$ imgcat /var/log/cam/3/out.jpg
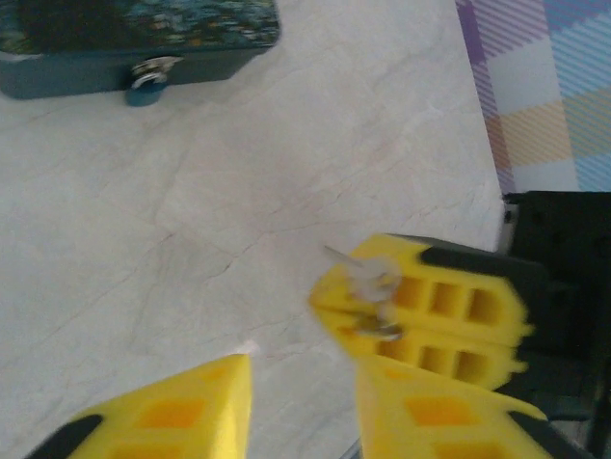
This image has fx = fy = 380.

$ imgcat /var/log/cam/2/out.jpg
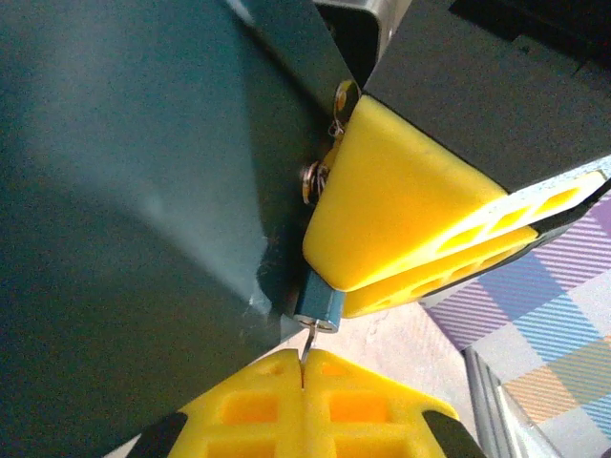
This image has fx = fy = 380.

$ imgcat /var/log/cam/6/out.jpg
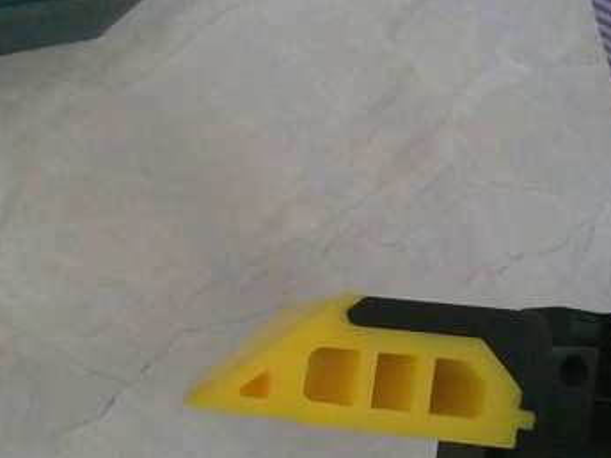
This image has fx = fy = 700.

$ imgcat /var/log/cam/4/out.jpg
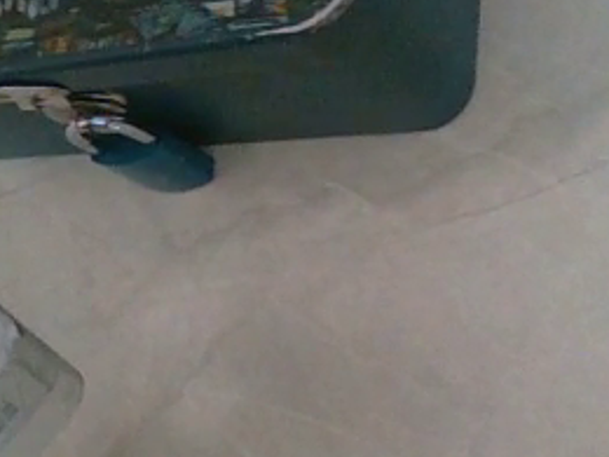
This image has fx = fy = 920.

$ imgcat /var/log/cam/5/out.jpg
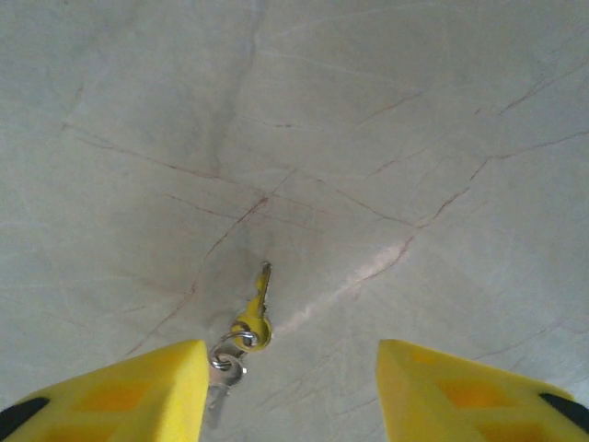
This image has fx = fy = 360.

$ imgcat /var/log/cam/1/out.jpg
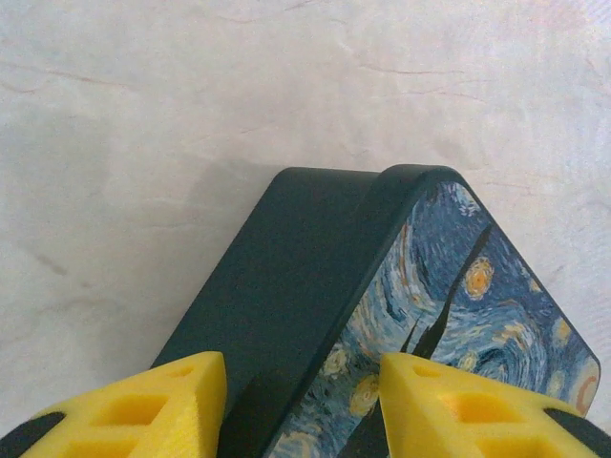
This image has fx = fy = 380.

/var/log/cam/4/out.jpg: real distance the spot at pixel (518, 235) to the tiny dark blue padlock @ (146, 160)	9.6 cm
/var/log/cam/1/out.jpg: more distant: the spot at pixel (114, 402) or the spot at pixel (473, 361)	the spot at pixel (473, 361)
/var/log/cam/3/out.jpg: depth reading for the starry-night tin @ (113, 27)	20.0 cm
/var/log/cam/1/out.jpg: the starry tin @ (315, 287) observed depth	9.1 cm
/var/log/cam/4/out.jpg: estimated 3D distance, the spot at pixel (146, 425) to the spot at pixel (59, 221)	7.1 cm
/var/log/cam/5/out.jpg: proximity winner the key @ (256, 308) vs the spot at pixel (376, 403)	the key @ (256, 308)
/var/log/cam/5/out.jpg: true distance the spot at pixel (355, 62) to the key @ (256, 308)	8.4 cm
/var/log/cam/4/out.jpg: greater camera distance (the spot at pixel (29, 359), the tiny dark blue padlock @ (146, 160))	the tiny dark blue padlock @ (146, 160)
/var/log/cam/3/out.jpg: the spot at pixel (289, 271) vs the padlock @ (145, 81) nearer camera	the padlock @ (145, 81)
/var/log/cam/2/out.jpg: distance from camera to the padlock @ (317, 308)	8.7 cm
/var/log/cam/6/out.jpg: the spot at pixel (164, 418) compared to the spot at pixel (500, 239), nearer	the spot at pixel (164, 418)
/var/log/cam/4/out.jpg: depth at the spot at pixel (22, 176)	29.4 cm
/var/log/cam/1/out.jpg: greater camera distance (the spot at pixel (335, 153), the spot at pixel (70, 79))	the spot at pixel (335, 153)
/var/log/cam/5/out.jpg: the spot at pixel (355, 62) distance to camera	11.0 cm
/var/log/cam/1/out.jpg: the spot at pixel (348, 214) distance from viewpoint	9.9 cm
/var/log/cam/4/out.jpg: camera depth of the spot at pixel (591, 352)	20.8 cm
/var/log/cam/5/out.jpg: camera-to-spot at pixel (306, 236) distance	11.9 cm
